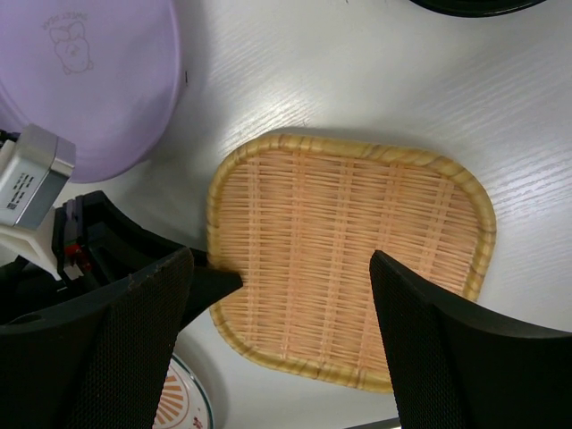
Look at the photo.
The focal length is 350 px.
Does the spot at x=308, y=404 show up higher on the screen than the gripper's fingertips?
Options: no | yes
no
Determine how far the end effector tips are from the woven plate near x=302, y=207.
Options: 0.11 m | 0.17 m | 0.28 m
0.11 m
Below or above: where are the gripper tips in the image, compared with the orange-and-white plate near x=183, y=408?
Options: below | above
above
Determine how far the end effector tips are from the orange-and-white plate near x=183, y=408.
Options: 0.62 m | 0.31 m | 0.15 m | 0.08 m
0.31 m
